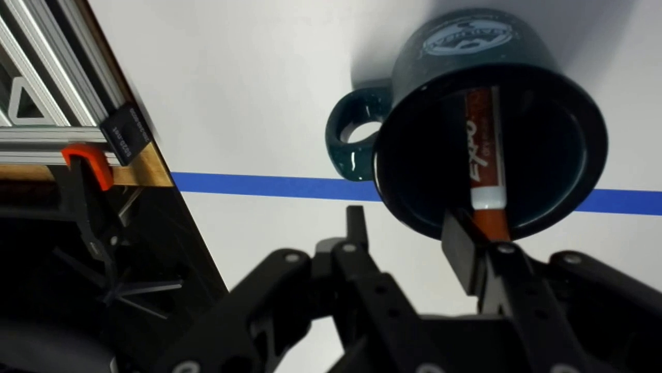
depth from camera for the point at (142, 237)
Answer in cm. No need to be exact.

It's roughly 175cm from the lens.

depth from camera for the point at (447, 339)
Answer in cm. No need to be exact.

It's roughly 9cm from the lens.

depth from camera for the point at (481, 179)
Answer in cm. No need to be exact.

It's roughly 19cm from the lens.

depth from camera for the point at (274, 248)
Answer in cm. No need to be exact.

It's roughly 40cm from the lens.

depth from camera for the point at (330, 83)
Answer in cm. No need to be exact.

It's roughly 26cm from the lens.

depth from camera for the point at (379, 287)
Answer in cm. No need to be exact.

It's roughly 10cm from the lens.

